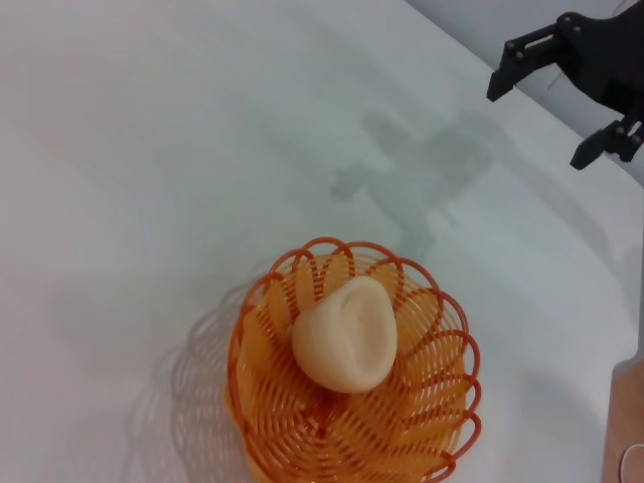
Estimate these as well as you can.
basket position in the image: 423,424
